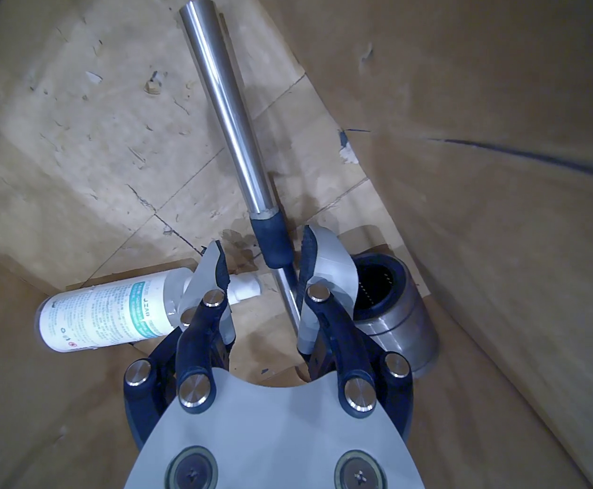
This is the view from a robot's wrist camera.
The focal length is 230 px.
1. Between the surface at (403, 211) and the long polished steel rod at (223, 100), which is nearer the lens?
the long polished steel rod at (223, 100)
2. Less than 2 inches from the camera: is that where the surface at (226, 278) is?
no
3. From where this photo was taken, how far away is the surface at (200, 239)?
5.4 inches
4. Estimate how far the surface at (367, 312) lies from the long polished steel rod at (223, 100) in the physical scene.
4.9 inches
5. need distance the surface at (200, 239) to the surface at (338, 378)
4.4 inches
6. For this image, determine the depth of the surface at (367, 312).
5.0 inches
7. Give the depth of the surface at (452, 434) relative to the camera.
4.8 inches
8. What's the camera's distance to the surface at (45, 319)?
4.9 inches
